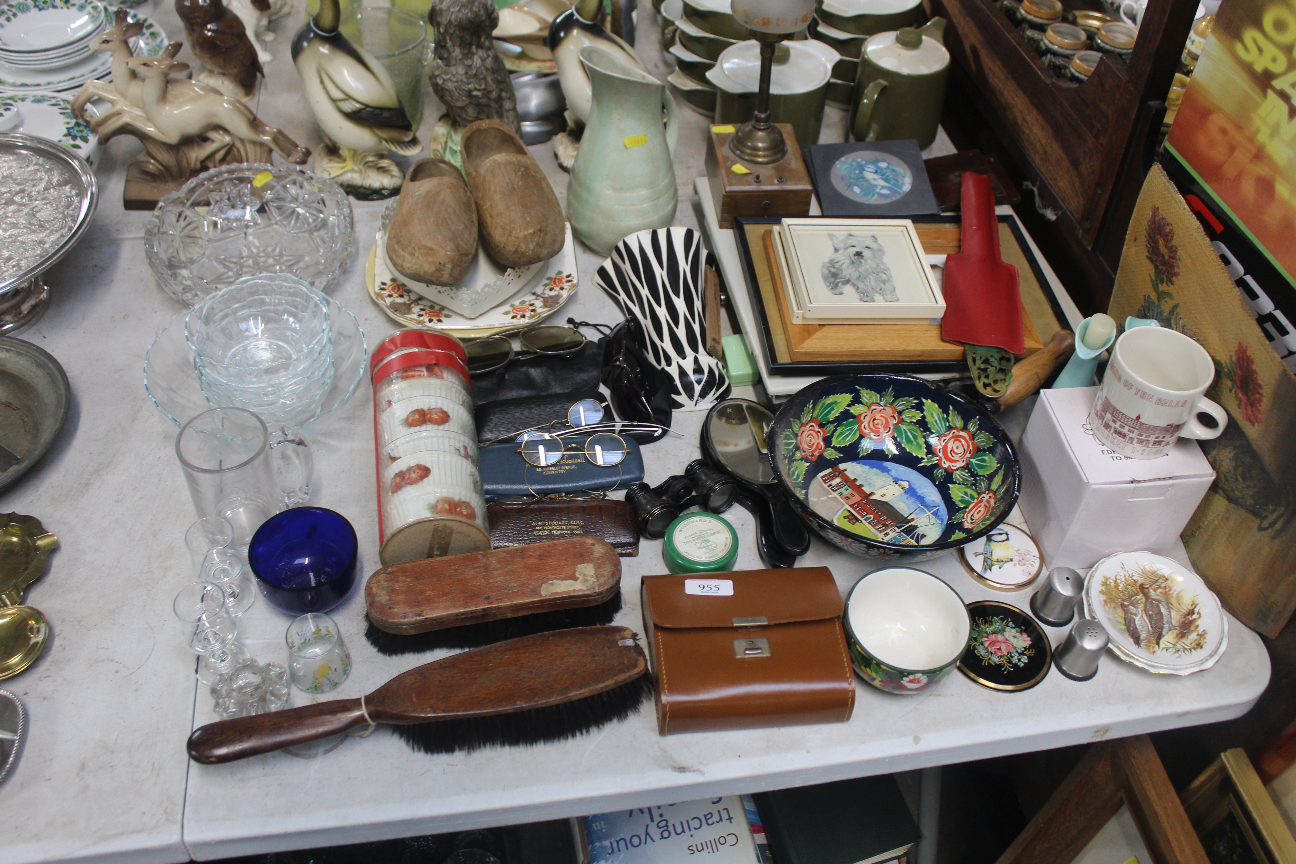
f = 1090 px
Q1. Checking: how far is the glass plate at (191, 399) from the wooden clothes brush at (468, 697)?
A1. 35.3 cm

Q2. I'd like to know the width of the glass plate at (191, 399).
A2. 17.2 cm

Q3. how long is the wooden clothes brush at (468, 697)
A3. 28.9 cm

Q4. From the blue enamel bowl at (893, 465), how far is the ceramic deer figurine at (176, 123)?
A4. 70.4 cm

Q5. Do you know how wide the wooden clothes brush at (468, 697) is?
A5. 5.9 cm

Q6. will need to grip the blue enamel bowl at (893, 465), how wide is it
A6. 18.8 cm

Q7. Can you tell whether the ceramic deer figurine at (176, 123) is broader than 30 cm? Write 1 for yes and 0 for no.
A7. 0

